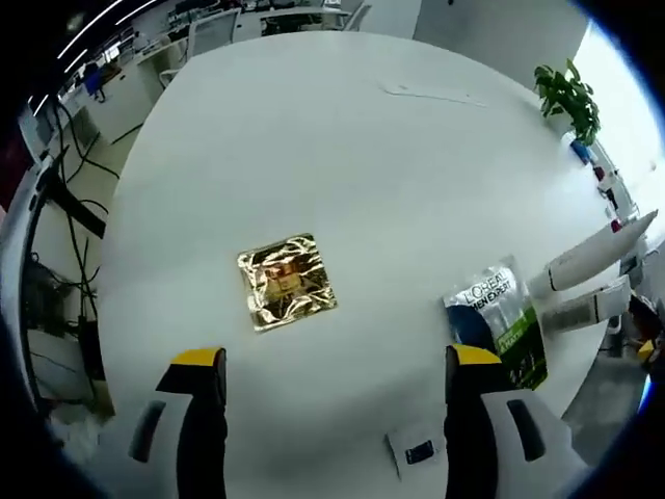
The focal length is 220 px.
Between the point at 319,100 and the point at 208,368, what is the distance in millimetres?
326

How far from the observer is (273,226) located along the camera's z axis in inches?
7.10

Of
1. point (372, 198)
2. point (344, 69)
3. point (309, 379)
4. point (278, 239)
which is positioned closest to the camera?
point (309, 379)

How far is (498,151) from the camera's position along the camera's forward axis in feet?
0.866

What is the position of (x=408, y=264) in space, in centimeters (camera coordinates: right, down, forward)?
(6.0, 1.3, 17.5)

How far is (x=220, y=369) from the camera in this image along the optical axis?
0.259 ft

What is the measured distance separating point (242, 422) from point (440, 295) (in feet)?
0.624

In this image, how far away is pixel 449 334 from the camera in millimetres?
153

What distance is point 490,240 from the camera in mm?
191

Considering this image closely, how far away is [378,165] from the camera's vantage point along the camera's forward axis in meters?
0.215

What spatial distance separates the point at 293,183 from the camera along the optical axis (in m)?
0.199

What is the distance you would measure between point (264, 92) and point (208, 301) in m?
0.315

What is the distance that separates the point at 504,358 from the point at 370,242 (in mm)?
172

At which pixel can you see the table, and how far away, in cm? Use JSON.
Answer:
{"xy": [343, 135], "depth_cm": 23.0}

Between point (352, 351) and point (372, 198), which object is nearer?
point (352, 351)

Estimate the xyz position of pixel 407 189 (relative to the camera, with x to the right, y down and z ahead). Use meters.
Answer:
(0.071, -0.059, 0.205)

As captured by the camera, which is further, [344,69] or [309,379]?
[344,69]

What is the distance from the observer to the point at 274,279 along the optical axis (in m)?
0.163
